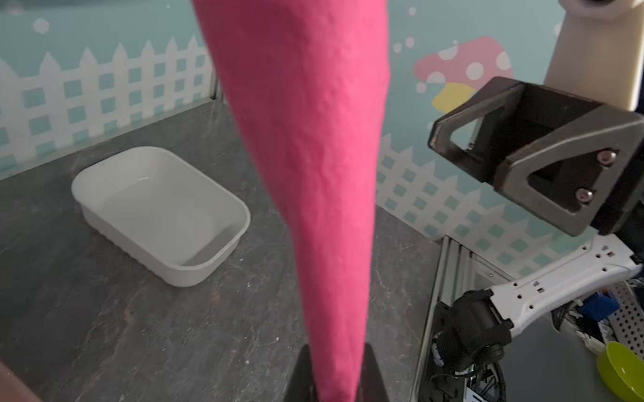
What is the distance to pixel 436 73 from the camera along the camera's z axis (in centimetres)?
64.2

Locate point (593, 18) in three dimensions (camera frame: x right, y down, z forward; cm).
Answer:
(14.8, -9.3, 16.0)

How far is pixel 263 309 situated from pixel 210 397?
5.09 inches

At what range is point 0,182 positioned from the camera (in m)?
0.512

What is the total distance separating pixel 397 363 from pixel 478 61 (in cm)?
54.3

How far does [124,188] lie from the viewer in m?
0.571

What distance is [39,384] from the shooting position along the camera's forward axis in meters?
0.374

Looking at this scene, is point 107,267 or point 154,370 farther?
point 107,267

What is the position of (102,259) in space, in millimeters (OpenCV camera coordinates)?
(-320, 79, 486)

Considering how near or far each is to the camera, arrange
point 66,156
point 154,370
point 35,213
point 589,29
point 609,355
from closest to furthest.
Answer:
point 589,29 < point 154,370 < point 35,213 < point 66,156 < point 609,355

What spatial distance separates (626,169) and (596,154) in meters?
0.024

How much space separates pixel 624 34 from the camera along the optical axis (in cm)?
15.3

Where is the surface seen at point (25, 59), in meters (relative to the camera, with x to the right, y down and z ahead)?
(-0.448, -0.202, 0.493)

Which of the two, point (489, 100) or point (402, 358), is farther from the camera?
point (402, 358)

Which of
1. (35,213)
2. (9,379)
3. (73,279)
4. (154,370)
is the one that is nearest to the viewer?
(9,379)

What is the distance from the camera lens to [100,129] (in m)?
0.665

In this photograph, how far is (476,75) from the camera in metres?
0.610

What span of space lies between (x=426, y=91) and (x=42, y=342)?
2.375 feet

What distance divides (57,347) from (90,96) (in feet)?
1.385

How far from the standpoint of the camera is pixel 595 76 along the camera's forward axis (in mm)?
175

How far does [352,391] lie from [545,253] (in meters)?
0.829

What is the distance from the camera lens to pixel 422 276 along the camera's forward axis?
684mm
